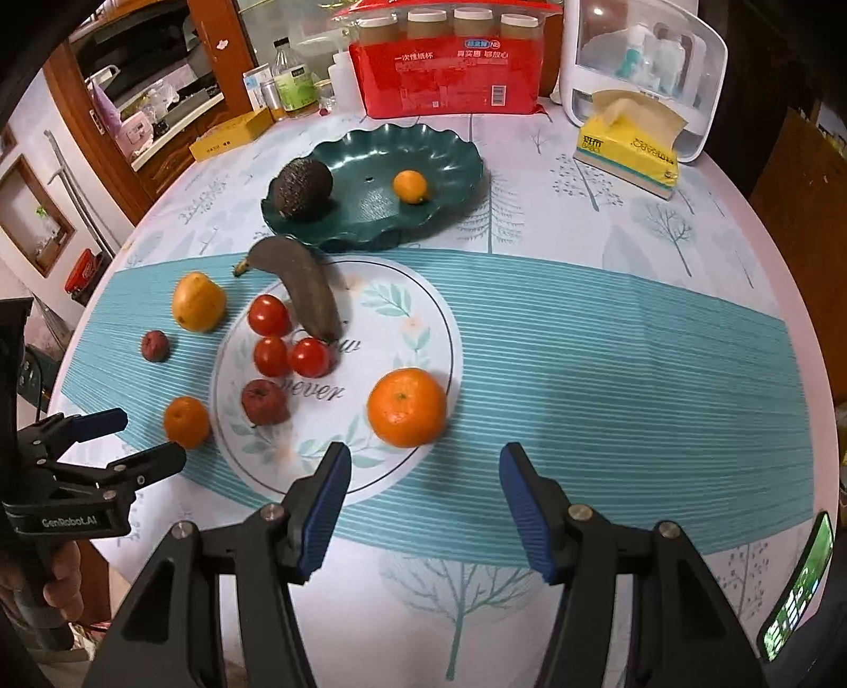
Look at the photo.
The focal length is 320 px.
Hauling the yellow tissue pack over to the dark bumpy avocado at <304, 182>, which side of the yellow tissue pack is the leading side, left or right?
left

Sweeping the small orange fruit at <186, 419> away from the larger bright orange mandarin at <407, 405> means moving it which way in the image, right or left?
left

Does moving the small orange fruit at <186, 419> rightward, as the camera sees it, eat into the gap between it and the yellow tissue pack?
yes

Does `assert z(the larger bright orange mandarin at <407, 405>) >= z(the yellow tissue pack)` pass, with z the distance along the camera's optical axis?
no

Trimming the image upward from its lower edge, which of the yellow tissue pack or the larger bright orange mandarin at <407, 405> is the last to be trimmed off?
the yellow tissue pack

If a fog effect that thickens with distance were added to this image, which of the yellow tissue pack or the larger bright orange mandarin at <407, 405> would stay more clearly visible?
the larger bright orange mandarin

